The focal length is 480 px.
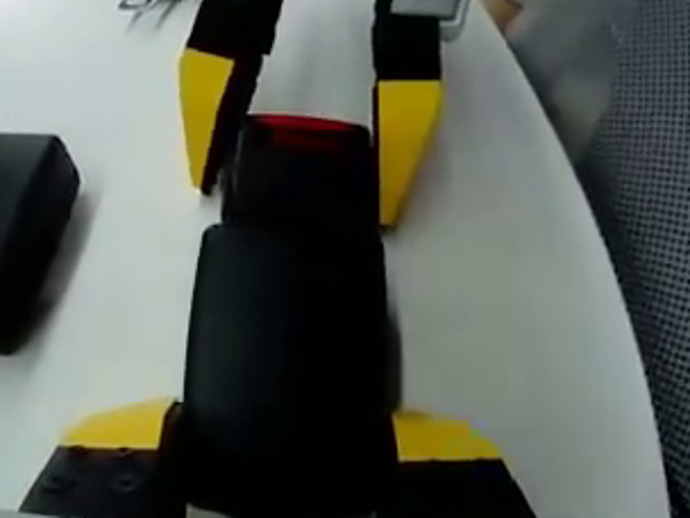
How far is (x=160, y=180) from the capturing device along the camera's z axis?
16.9 centimetres

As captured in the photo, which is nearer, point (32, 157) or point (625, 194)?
point (32, 157)

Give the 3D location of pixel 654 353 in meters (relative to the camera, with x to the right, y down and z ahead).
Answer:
(0.134, 0.045, 0.174)

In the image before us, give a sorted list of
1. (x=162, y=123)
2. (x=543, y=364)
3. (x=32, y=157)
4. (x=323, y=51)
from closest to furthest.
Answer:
(x=32, y=157) < (x=543, y=364) < (x=162, y=123) < (x=323, y=51)

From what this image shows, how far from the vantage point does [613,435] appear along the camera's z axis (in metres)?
0.139

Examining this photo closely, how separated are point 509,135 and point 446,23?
8.1 centimetres

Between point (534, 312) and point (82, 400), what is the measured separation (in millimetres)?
149

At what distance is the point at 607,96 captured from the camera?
0.215 m

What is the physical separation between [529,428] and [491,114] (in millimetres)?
145

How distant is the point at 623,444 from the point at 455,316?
78 mm

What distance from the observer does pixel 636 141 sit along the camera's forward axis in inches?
7.79

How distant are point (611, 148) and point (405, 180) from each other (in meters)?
0.130

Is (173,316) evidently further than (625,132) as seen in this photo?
No

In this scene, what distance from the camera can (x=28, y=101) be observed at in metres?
0.184

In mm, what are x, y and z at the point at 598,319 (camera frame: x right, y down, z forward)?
(96, 26, 163)

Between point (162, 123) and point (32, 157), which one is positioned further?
point (162, 123)

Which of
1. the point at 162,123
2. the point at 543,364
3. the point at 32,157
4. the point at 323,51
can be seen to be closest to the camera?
the point at 32,157

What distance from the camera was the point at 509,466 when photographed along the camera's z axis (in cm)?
13.1

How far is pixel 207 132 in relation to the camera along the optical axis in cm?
15.7

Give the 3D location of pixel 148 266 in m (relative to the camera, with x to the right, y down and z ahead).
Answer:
(-0.064, 0.004, 0.150)

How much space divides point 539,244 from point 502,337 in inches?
1.78

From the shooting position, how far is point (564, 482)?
0.424 feet

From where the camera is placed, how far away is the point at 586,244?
0.596 ft
